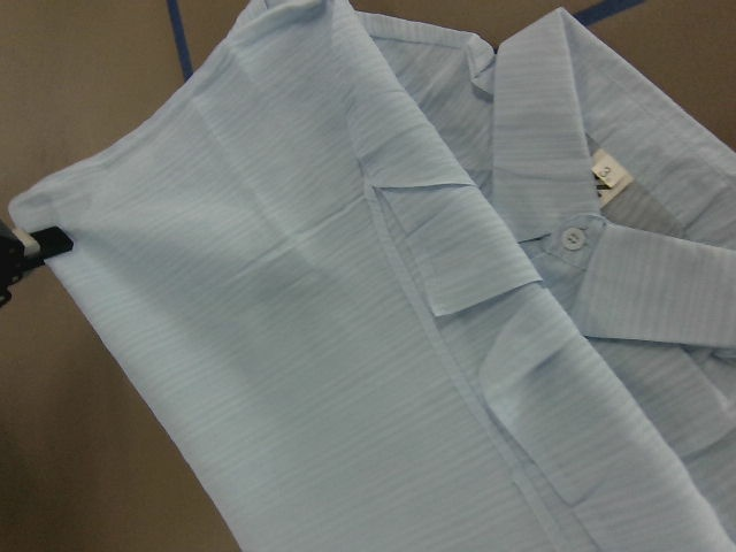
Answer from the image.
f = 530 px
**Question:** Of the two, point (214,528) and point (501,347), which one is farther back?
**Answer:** point (214,528)

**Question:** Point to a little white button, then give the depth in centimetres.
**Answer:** (568,237), 28.8 cm

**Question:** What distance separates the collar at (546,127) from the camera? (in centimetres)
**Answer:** about 29.2 cm

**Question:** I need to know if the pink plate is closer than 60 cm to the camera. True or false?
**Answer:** I don't see the pink plate anywhere in the frame.

